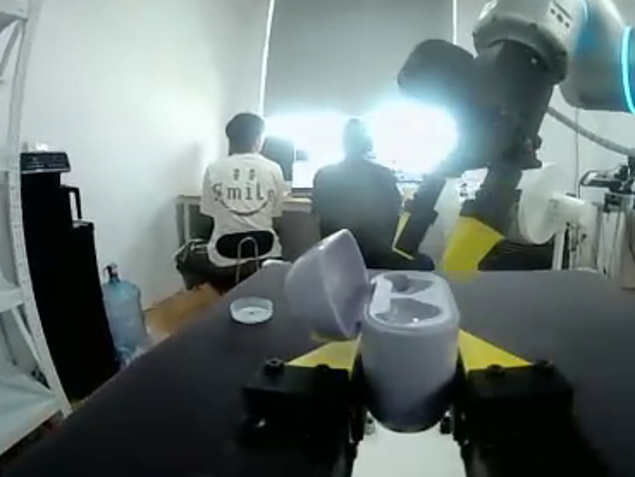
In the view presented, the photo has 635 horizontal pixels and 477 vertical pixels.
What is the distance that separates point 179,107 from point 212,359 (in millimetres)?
2368

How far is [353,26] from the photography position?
2548 millimetres

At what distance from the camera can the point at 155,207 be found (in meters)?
2.249

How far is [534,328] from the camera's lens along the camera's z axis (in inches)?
15.77

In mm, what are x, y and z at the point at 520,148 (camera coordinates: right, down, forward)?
(128, -56, 199)

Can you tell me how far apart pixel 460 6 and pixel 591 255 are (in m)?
2.213

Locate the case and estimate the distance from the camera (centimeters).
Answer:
[410,355], 8.2 centimeters

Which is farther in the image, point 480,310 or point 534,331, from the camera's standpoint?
point 480,310

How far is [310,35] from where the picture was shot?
2.674 meters

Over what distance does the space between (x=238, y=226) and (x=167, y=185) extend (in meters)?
0.925

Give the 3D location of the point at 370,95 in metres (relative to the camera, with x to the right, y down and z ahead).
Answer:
(0.383, -1.098, 2.619)

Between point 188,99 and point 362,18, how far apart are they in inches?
59.15

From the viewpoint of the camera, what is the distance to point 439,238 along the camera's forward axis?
2.407m

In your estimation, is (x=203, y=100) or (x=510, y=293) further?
(x=203, y=100)

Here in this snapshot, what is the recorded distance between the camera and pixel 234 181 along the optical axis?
174.2 centimetres

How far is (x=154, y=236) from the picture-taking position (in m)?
2.254

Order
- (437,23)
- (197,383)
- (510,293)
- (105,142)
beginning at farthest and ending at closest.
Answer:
(437,23) > (105,142) > (510,293) > (197,383)

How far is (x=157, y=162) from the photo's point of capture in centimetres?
221.3
